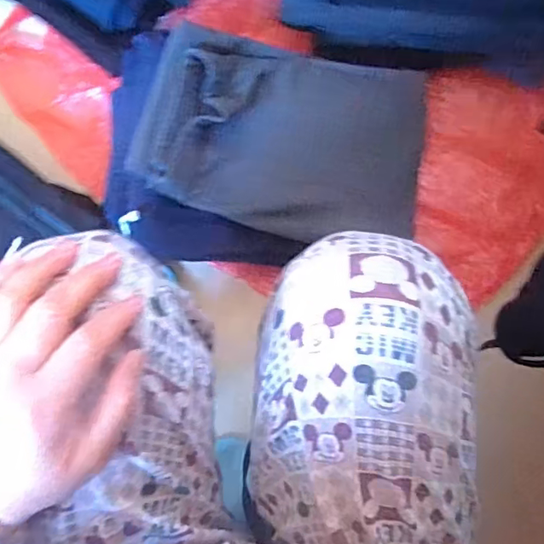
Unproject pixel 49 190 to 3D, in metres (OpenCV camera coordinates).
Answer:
(-0.277, -0.101, 0.674)

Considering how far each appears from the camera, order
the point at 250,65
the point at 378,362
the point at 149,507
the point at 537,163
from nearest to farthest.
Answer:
1. the point at 378,362
2. the point at 149,507
3. the point at 250,65
4. the point at 537,163

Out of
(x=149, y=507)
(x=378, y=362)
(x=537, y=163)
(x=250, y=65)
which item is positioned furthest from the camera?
(x=537, y=163)

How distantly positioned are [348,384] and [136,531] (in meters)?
0.164

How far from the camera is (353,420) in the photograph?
0.326 metres

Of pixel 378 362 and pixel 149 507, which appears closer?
pixel 378 362

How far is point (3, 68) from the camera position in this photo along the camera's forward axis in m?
0.744

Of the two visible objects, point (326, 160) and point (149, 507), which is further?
point (326, 160)

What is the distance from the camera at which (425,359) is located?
31.8 cm

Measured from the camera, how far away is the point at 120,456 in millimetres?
317

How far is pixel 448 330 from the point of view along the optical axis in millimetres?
333

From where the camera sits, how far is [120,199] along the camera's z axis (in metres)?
0.637

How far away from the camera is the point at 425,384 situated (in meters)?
0.321

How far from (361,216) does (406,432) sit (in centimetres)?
35.1

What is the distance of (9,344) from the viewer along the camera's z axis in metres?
0.267

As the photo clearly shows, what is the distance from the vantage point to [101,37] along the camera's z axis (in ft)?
2.293

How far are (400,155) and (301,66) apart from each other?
0.161 m

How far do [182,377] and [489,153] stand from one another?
1.917 feet

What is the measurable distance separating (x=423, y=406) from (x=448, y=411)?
25mm

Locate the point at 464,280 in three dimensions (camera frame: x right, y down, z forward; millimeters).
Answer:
(266, 12, 754)

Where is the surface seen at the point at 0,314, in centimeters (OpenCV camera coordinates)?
(-13.5, 2.1, 27.2)

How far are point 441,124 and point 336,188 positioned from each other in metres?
0.217
